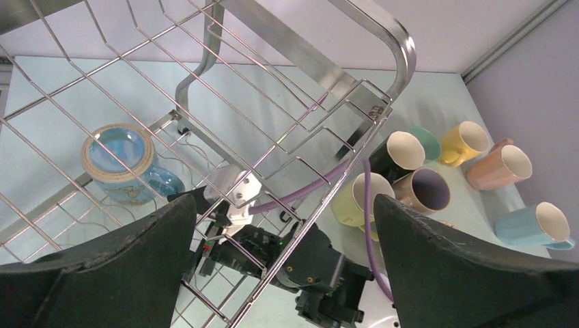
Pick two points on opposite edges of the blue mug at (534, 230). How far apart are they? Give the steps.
Actual size ≈ 8.5 cm
Endpoints: (533, 244), (537, 205)
Size in pixels = √((537 − 533)² + (244 − 205)²) = 39 px
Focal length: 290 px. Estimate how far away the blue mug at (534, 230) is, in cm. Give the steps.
Distance from the camera = focal length × actual size ÷ size in pixels = 290 × 8.5 ÷ 39 = 63.2 cm
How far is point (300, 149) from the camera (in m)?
0.633
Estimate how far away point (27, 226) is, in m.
0.408
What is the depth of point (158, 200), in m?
0.465
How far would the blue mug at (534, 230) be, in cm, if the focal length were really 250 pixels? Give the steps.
Distance from the camera = focal length × actual size ÷ size in pixels = 250 × 8.5 ÷ 39 = 54.5 cm
